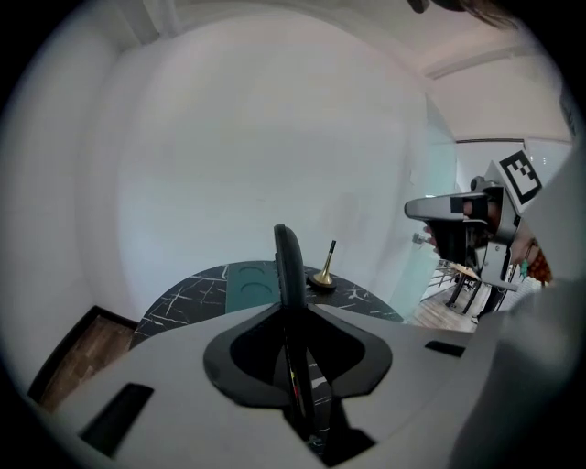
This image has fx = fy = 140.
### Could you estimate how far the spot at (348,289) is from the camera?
55.8 centimeters

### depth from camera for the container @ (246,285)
35.7 centimeters

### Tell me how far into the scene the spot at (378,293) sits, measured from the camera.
103.9 centimeters

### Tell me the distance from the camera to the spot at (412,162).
77.2 centimeters

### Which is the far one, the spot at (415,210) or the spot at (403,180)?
the spot at (403,180)

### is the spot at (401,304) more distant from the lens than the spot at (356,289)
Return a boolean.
true

